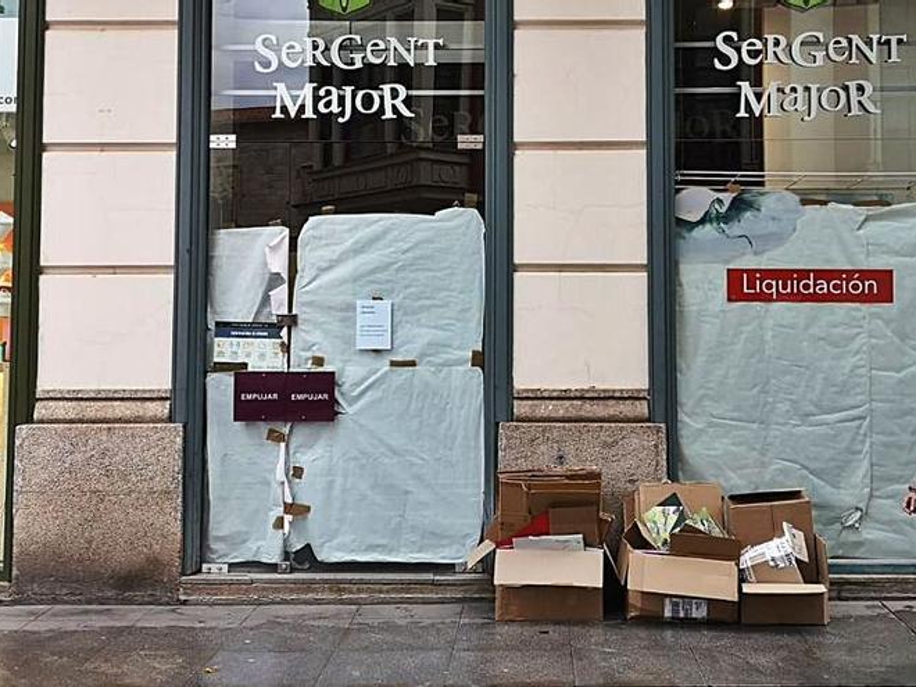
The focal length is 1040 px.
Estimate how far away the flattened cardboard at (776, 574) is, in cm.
633.6
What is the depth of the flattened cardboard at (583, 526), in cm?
642.2
